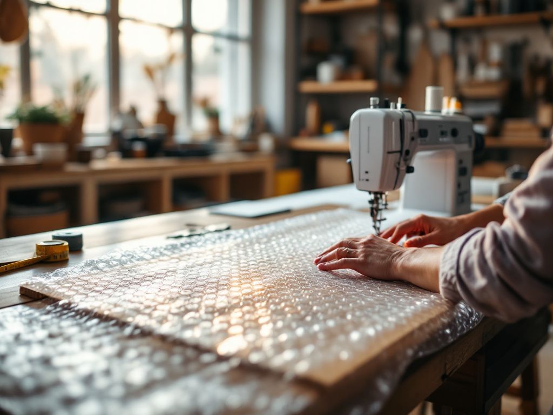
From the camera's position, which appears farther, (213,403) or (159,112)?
(159,112)

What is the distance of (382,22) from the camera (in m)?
4.68

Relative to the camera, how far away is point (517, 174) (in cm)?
213

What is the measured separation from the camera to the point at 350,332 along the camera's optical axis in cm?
80

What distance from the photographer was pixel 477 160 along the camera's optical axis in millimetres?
3955

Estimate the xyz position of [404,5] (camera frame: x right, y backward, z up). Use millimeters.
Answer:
(1067, -4707, 1685)

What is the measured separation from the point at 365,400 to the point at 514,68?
4293 mm

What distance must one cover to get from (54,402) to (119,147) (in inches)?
119

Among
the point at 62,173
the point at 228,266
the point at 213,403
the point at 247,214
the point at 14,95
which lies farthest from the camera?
the point at 14,95

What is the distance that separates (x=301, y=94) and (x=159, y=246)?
3.88 m

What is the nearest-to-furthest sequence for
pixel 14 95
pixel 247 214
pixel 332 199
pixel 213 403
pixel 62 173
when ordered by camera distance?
1. pixel 213 403
2. pixel 247 214
3. pixel 332 199
4. pixel 62 173
5. pixel 14 95

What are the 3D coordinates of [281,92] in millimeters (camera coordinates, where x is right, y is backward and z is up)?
(44, -4867, 996)

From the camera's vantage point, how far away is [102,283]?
1033mm

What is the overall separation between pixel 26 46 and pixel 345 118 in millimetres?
2849

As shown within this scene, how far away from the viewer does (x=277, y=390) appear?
646 mm

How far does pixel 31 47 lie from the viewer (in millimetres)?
3420

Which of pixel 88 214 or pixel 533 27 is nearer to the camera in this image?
pixel 88 214

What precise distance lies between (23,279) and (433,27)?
13.4ft

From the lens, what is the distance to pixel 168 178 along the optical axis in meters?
3.43

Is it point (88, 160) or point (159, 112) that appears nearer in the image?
point (88, 160)

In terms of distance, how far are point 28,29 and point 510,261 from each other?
3316 mm

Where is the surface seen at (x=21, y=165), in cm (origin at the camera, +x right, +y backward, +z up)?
(-122, -271, 20)

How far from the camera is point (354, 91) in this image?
455 centimetres
